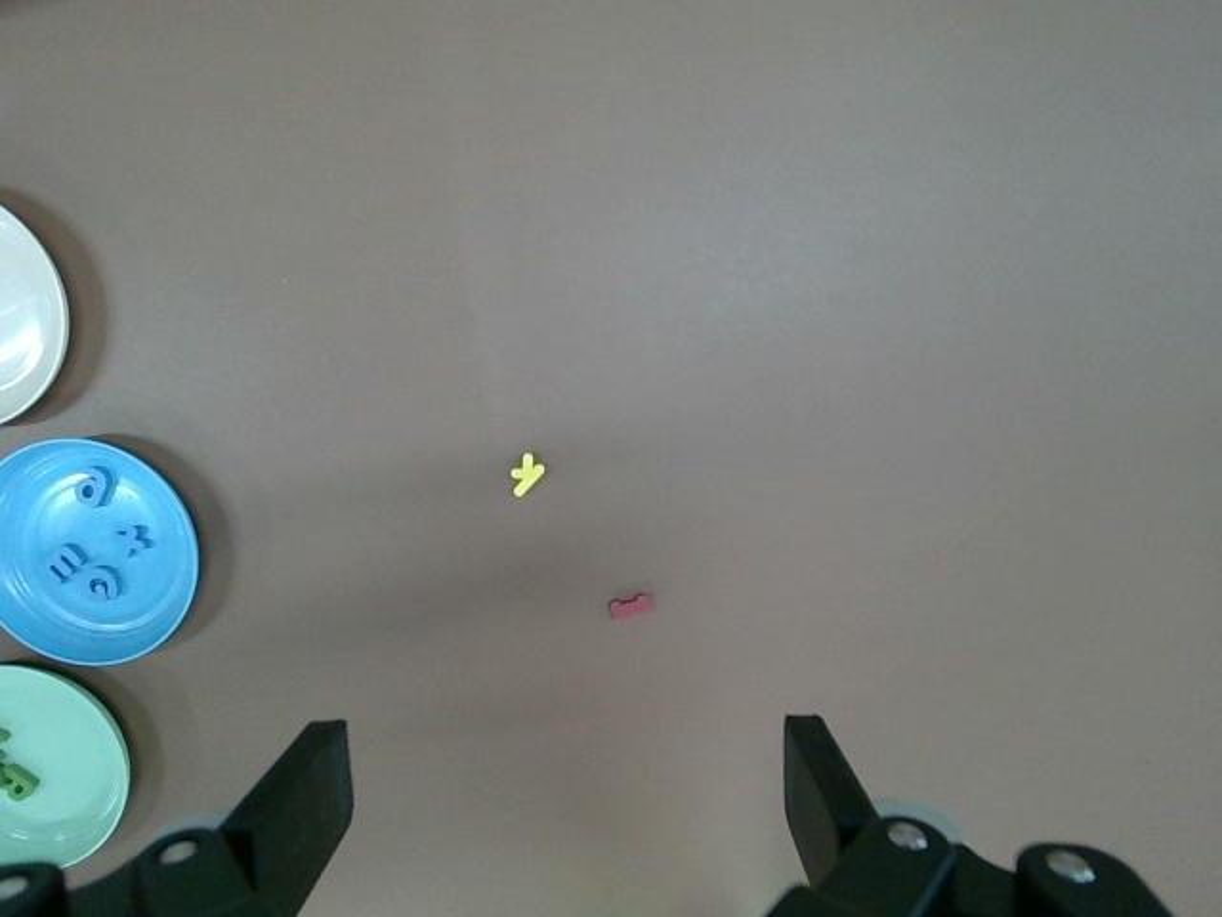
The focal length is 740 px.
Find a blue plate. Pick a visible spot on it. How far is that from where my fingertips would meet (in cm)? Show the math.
Where the fingertips would meet: at (566, 730), depth ≈ 16.4 cm
Blue plate: at (168, 575), depth ≈ 63.6 cm
Ahead = object depth − fingertip depth = 63.6 − 16.4 = 47.2 cm
Right of the fingertips ≈ -37.6 cm
Down from the fingertips ≈ 3.9 cm
Total distance = √(ahead² + right² + down²) = √(47.2² + (-37.6)² + 3.9²) = 60.5 cm
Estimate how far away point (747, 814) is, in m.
0.669
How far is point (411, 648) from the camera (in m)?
0.652
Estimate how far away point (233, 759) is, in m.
0.673
